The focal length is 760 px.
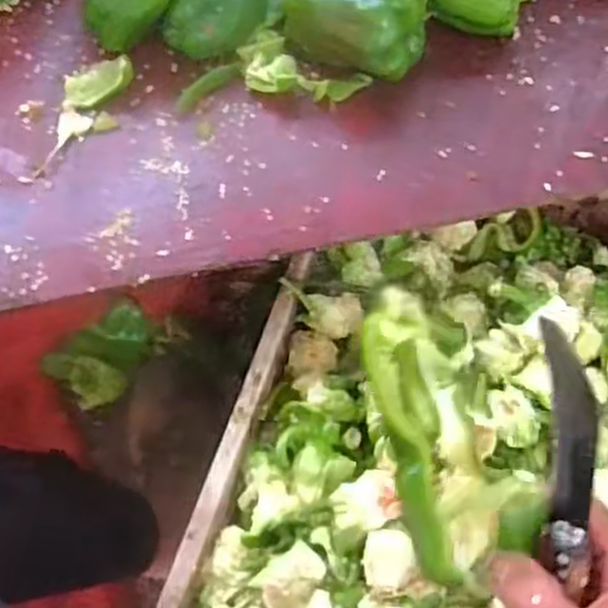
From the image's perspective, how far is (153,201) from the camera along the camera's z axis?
25.17 inches

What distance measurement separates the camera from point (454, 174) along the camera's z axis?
0.645 meters

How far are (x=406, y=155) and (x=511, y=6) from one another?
17.9cm

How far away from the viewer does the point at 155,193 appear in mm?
643

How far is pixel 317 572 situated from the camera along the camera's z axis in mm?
571

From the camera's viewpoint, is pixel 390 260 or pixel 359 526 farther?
pixel 390 260

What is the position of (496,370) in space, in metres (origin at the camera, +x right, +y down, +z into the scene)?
(0.161, 0.056, 0.631)

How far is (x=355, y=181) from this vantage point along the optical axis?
0.645 m

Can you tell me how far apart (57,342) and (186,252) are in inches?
15.25

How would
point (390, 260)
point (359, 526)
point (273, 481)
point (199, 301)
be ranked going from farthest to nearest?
point (199, 301) → point (390, 260) → point (273, 481) → point (359, 526)

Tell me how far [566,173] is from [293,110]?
0.814 feet

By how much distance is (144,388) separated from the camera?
90.9 cm

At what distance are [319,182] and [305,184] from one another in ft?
0.041

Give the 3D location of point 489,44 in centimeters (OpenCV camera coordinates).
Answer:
(17.7, -24.7, 70.6)

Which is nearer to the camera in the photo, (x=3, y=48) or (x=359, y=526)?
(x=359, y=526)

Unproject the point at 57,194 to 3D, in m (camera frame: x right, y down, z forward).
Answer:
(-0.209, -0.093, 0.652)

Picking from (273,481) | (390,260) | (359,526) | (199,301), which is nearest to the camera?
(359,526)

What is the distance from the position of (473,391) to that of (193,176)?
29.8 centimetres

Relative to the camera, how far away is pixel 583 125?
2.188 ft

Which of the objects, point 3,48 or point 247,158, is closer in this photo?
point 247,158

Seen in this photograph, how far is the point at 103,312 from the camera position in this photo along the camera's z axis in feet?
3.076

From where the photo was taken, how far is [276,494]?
613 millimetres

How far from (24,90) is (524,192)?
0.461m
